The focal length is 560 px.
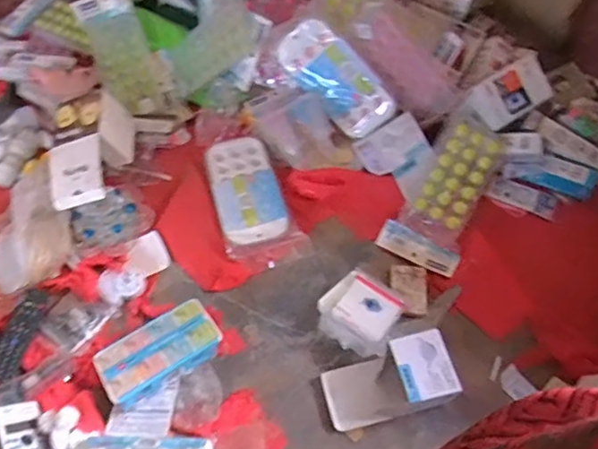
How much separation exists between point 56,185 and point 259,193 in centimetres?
36.8

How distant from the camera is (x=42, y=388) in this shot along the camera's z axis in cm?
86.8

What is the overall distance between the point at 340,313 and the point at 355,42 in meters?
0.527

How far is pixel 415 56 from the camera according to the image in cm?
101.5

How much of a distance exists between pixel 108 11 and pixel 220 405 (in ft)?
2.861

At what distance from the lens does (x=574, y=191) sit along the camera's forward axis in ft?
3.660

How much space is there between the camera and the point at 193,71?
115.9 centimetres

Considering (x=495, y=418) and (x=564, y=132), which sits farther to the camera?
(x=564, y=132)

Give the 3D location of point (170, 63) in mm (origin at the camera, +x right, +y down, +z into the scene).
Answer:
(-282, -354, 1211)

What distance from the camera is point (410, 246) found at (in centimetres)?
102.8

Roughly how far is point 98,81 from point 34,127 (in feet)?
0.562

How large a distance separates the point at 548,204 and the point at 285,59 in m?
0.590

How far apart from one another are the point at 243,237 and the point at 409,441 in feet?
1.450

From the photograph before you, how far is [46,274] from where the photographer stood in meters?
0.976

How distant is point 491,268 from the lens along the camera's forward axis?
1.042m

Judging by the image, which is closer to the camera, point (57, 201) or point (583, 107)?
point (57, 201)

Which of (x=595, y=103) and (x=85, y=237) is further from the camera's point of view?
(x=595, y=103)

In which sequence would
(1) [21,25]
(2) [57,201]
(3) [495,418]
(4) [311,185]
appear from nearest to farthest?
(3) [495,418], (2) [57,201], (4) [311,185], (1) [21,25]

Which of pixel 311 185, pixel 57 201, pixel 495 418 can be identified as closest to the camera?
pixel 495 418

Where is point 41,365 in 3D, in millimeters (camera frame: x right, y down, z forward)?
(-410, 224, 884)

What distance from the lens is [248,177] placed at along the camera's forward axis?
42.66 inches

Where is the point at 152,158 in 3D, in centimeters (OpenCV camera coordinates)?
(-29.9, -13.6, 113.1)

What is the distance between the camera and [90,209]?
0.986 m
